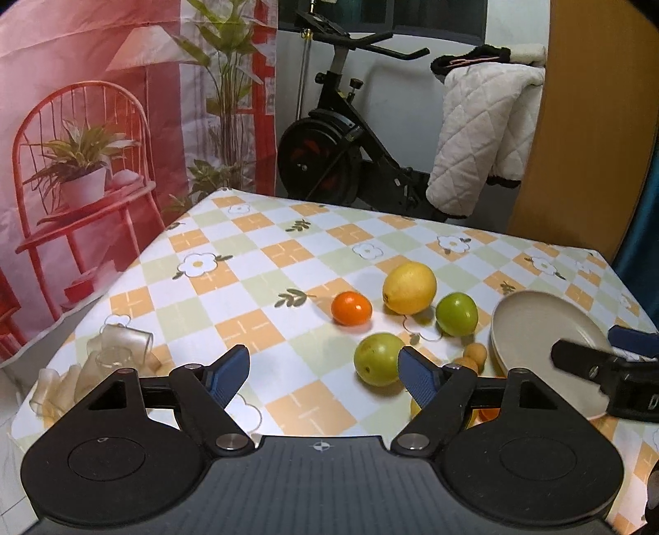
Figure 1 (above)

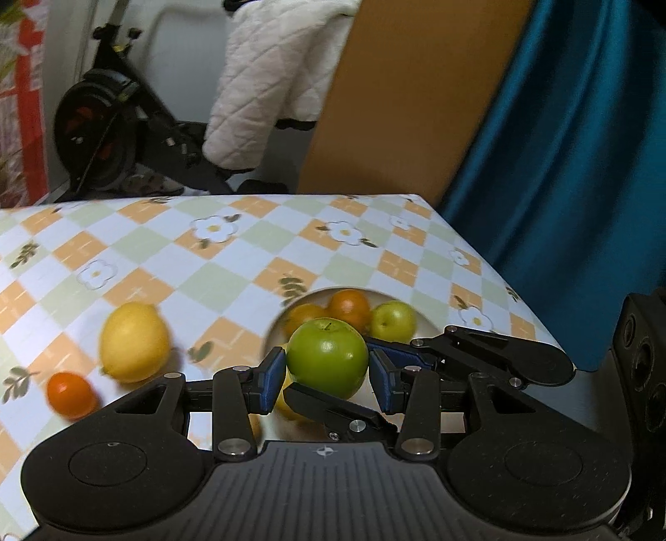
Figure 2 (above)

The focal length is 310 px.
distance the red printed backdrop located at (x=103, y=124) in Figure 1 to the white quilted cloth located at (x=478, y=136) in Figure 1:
0.994 meters
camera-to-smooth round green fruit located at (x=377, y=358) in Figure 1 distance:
0.242 meters
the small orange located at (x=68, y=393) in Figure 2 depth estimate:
0.150 meters
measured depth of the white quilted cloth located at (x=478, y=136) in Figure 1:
0.700 meters
